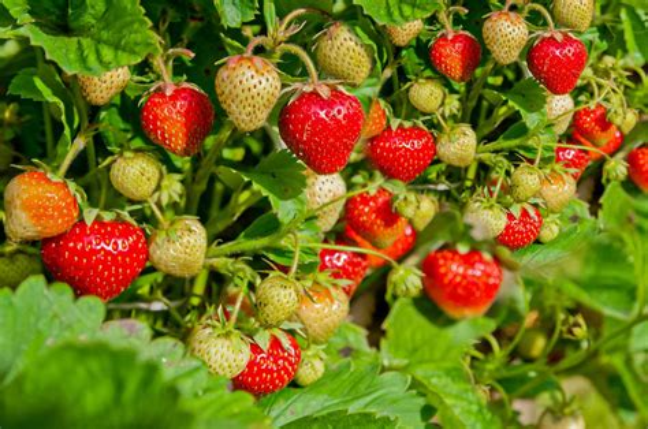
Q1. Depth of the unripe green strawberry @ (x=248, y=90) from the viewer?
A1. The camera is 0.468 m from the unripe green strawberry @ (x=248, y=90).

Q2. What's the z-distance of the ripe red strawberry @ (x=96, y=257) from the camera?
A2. 0.488 m from the camera.

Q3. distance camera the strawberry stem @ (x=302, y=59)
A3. Roughly 0.482 m from the viewpoint.

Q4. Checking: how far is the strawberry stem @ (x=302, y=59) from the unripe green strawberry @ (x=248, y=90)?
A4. That's roughly 0.026 m.

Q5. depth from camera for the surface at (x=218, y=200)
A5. About 0.573 m from the camera.

